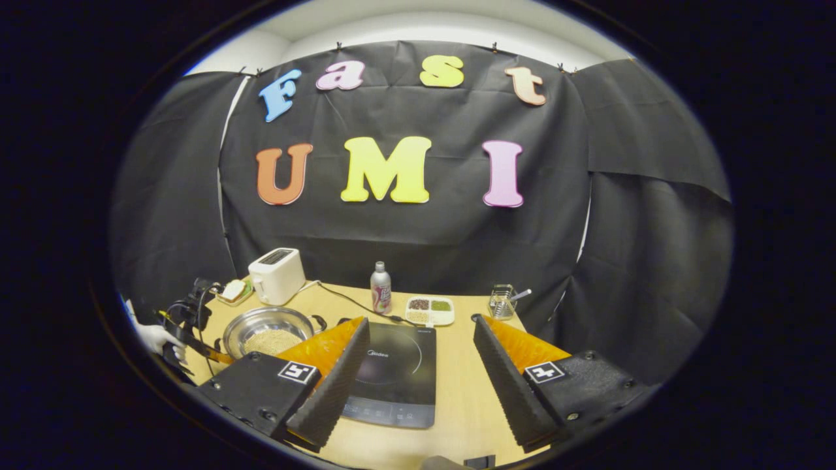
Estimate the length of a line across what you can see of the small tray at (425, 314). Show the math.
Actual size ≈ 16.2 cm
Opposite edges: (405, 311), (454, 311)
Size in pixels = 454 - 405 = 49 px
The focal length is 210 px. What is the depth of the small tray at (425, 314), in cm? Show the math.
Distance from the camera = focal length * actual size / size in pixels = 210 * 16.2 / 49 = 69.4 cm
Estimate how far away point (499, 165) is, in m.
0.726
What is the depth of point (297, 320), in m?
0.469
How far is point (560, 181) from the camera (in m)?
0.718
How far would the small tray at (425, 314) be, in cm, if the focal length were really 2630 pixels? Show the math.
Distance from the camera = focal length * actual size / size in pixels = 2630 * 16.2 / 49 = 869.5 cm
